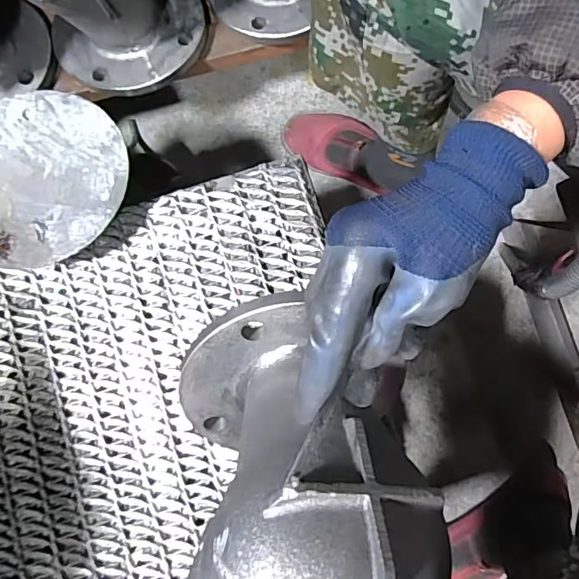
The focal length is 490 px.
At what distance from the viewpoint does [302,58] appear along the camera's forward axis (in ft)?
2.31

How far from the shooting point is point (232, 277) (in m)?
0.50

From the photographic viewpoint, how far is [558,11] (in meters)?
0.21

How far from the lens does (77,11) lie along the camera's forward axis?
47.7cm

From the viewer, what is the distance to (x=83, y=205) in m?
0.48

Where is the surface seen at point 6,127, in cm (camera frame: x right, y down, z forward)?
(-25.2, -15.3, 49.5)

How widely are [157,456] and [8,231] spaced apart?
24.1 cm

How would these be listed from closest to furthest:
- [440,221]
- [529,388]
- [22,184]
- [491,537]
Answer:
1. [440,221]
2. [22,184]
3. [491,537]
4. [529,388]

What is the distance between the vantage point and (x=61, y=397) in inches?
20.25

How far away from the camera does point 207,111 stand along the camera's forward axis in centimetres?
72.8

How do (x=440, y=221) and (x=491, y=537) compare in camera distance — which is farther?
(x=491, y=537)

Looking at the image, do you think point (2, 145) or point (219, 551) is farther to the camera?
point (2, 145)

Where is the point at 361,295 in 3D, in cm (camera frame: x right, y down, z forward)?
(3.6, 0.2, 23.3)

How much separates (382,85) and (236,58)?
24.0 cm

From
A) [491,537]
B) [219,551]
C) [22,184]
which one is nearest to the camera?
[219,551]

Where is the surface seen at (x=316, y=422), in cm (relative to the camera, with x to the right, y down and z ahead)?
(1.6, 6.5, 25.6)

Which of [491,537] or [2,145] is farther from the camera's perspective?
[491,537]

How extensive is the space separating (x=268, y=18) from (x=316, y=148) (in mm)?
168

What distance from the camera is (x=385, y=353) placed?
253 mm

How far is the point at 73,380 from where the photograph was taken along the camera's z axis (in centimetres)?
51.4

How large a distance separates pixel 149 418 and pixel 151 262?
5.67 inches

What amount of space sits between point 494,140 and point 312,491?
19.5cm

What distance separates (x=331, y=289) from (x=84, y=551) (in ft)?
1.29
